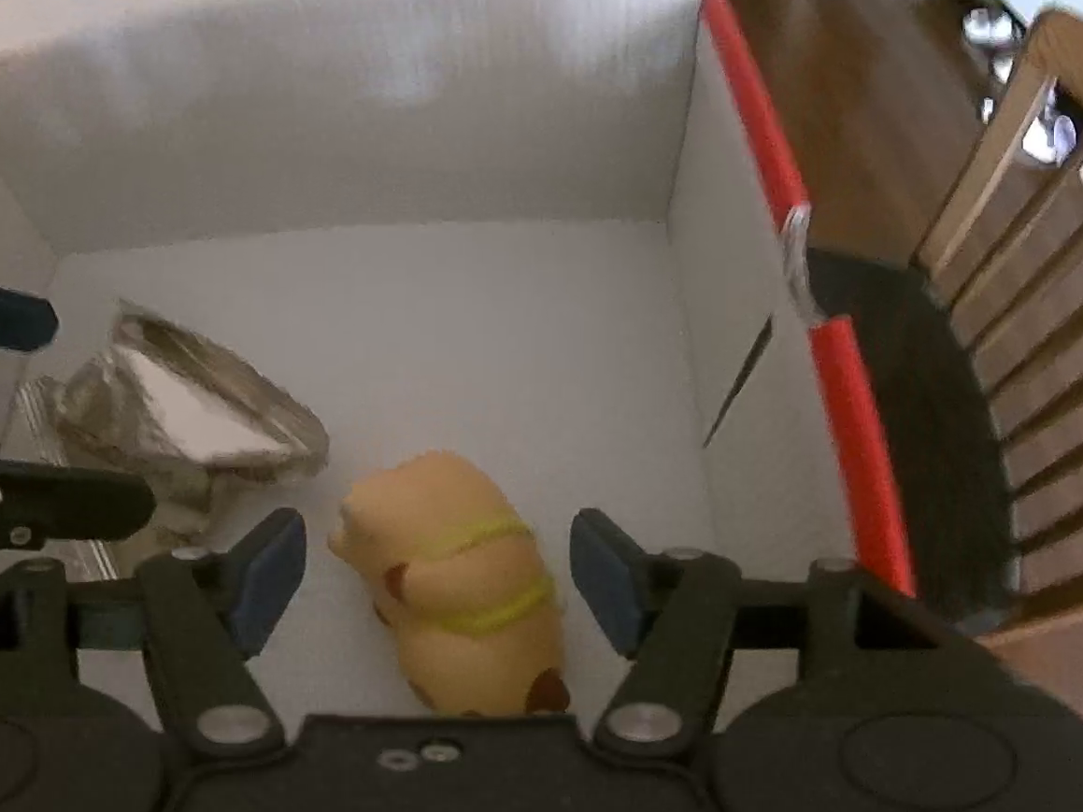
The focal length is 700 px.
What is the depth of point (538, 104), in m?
0.223
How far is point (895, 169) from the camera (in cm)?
127.4
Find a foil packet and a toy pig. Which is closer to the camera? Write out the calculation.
Foil packet: pixel (196, 396), depth ≈ 20.5 cm
Toy pig: pixel (458, 592), depth ≈ 15.9 cm
Comparison: 15.9 < 20.5
Closer to the camera: toy pig
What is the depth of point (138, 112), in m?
0.227
